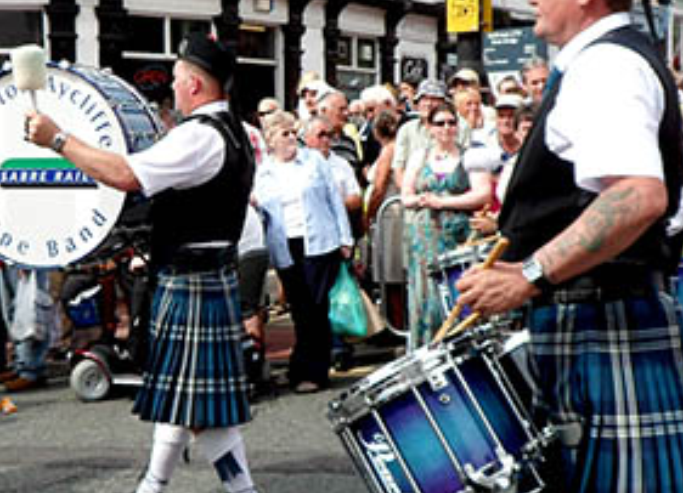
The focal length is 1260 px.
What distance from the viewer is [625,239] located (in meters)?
2.81

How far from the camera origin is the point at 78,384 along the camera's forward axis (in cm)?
805

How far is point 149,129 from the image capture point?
6658mm

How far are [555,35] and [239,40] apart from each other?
1593 cm

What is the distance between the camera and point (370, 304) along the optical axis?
916cm

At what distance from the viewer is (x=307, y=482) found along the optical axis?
5.87 meters

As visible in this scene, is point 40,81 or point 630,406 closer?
point 630,406

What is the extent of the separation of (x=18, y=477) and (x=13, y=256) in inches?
50.7

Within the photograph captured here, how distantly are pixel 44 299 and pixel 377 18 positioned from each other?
1396cm

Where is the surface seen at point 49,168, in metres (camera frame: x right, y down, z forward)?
(-1.58, -0.42, 6.70)

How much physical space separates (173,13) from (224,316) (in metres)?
13.2

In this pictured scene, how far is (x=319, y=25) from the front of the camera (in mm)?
20083

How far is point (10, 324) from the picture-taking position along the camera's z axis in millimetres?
8800

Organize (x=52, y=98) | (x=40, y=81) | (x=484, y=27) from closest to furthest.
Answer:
(x=40, y=81) < (x=52, y=98) < (x=484, y=27)

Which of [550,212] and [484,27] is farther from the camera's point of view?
[484,27]

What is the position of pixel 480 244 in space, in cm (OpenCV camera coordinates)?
(53, -1, 497)

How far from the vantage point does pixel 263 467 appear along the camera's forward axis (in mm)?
6214

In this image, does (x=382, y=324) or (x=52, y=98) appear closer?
(x=52, y=98)

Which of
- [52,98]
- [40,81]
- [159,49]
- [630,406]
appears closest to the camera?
[630,406]

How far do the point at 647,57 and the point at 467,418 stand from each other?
0.95m

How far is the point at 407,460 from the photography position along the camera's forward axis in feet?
10.3

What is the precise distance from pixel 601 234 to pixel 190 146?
2157 millimetres

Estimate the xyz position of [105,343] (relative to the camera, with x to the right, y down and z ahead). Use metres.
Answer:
(-1.57, 0.65, 8.26)
